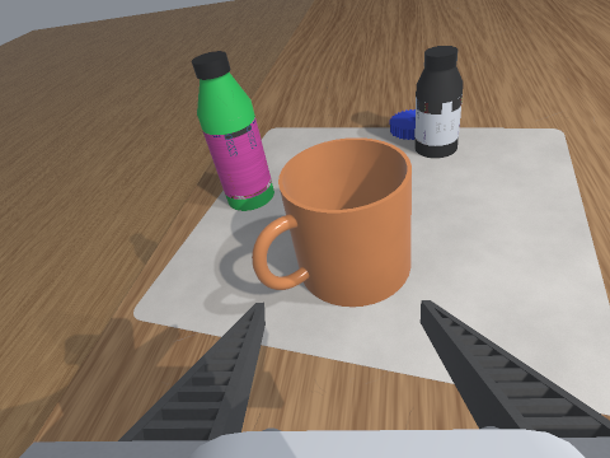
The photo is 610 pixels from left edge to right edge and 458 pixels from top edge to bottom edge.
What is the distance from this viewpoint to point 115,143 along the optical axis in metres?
2.125

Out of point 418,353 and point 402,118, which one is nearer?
point 418,353

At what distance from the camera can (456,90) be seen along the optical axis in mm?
389

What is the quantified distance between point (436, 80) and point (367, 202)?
0.470 ft

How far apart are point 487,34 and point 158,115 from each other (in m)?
2.021

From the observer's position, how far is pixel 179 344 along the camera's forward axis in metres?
0.304

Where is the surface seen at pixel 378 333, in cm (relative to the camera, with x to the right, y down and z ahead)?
(5.1, 7.3, 28.3)

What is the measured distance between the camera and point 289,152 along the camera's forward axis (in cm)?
49.5

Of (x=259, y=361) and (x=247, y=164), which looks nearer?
(x=259, y=361)

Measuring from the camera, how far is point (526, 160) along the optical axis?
40.5 centimetres

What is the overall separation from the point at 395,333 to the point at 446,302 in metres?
0.046

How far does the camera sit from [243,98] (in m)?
0.359

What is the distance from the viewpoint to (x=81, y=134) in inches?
90.17

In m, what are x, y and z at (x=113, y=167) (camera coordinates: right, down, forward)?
(-0.902, -0.290, 1.918)

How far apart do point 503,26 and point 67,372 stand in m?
1.261

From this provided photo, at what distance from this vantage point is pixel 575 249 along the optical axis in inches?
12.24

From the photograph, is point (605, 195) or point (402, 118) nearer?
point (605, 195)
